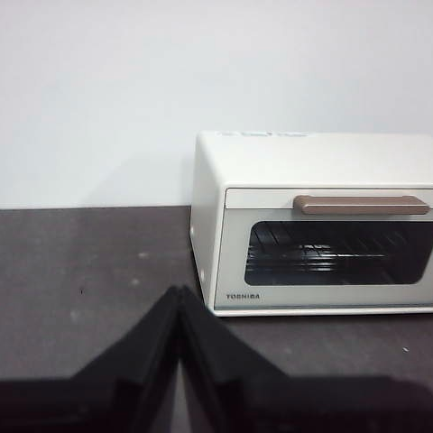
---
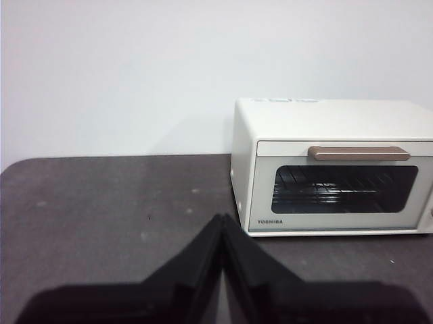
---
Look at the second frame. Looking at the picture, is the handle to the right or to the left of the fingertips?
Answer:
right
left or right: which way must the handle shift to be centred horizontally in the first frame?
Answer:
left
